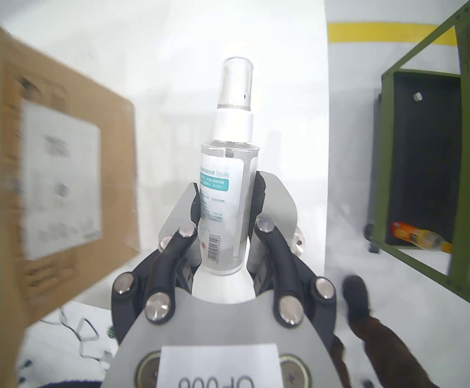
- I'm about to grab the spray bottle at [229, 161]. How wide is it? Use a full sentence.
- The width of the spray bottle at [229, 161] is 3.4 cm.
- Please estimate the real-world length of the spray bottle at [229, 161], taking its longest visible dimension. Use a full sentence.
- The actual length of the spray bottle at [229, 161] is close to 13.8 cm.
- I want to know how far the spray bottle at [229, 161] is from the camera. Use a full sentence.
- In this image, the depth of the spray bottle at [229, 161] is roughly 10.0 cm.
- Tell me how far it is between the spray bottle at [229, 161] and the blue label at [217, 183]. Use a full sentence.
- A string stretched from the spray bottle at [229, 161] to the blue label at [217, 183] would measure 1.5 cm.
- the cardboard box vs the blue label, which is further away
Use a full sentence.
- Of the cardboard box and the blue label, the more remote from the camera is the cardboard box.
